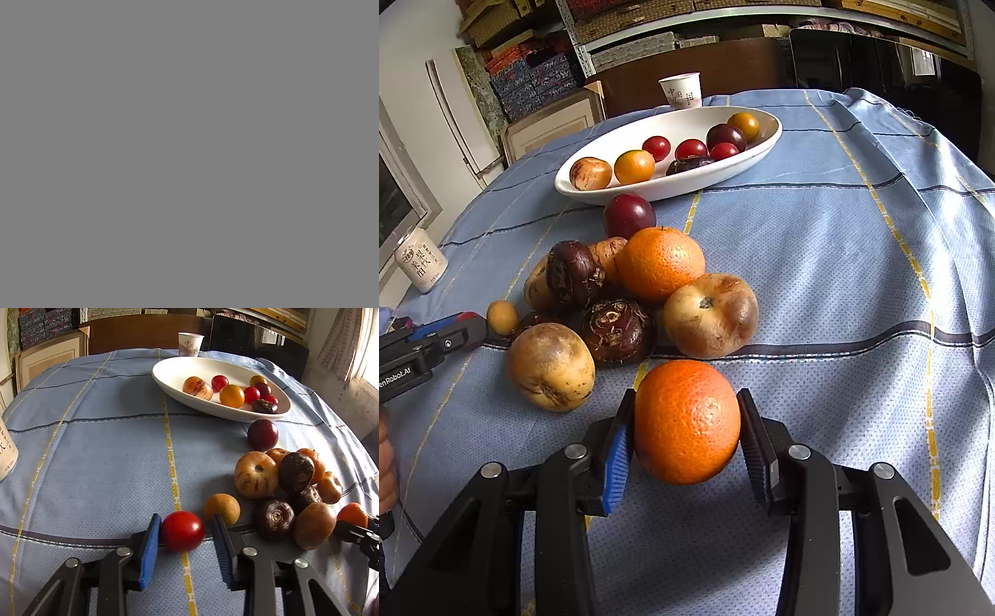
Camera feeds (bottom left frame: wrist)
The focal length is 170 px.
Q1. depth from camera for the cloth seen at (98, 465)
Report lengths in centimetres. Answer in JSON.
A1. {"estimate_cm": 16.2}

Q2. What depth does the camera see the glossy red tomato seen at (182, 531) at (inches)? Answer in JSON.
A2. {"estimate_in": 4.1}

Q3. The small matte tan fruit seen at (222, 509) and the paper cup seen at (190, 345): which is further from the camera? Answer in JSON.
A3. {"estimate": "paper cup"}

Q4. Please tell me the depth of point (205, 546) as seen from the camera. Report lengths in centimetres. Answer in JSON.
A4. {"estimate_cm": 12.4}

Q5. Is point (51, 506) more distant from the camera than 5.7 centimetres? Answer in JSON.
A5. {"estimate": true}

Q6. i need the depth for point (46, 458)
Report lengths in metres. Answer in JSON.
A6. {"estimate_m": 0.157}

